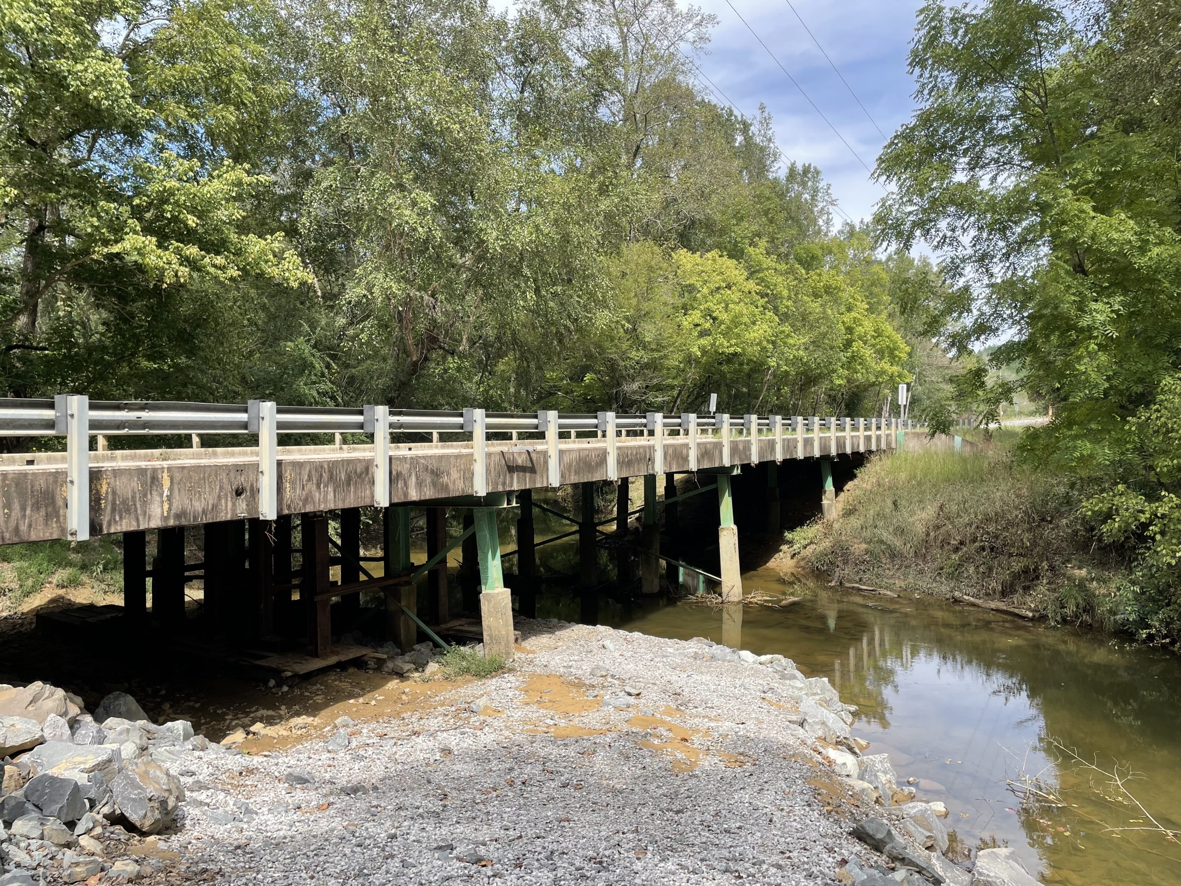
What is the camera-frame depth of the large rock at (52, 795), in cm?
452.0
